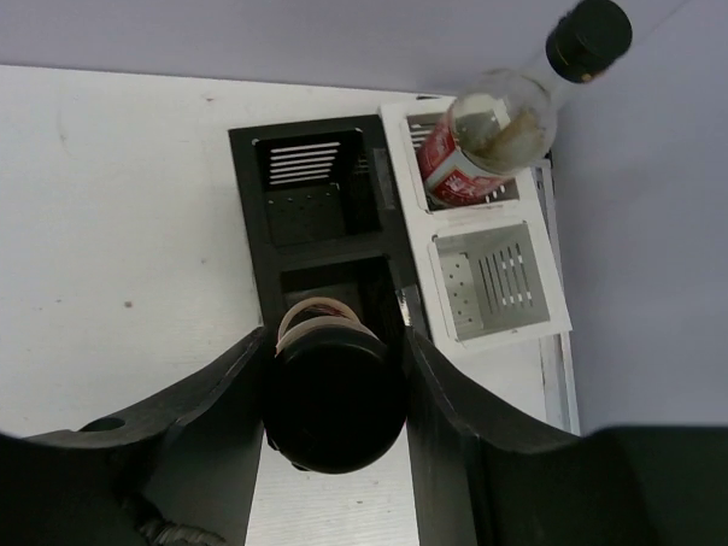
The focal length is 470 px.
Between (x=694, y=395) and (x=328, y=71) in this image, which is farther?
(x=328, y=71)

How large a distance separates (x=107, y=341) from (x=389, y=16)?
0.362 meters

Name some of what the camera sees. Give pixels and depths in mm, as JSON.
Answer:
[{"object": "spice shaker", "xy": [335, 404], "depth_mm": 122}]

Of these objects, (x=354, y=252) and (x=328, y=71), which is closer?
(x=354, y=252)

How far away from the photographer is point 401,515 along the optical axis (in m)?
0.419

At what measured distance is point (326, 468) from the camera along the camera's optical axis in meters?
0.125

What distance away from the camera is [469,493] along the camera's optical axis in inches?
2.40

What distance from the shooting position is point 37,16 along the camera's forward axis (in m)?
0.374

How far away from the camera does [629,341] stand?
0.444 m

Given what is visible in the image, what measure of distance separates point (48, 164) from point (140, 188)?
0.261 feet

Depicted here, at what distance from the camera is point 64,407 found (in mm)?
380

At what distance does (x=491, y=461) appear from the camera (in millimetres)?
52

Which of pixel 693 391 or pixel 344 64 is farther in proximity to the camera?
pixel 344 64

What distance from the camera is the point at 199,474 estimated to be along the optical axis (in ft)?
0.255

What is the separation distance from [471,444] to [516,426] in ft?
0.050

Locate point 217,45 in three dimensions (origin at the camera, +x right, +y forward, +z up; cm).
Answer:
(-13.0, 41.8, 20.2)

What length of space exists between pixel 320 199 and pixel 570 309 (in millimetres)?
302

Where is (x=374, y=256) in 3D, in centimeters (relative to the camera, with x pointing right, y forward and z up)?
(0.7, 32.2, 1.1)
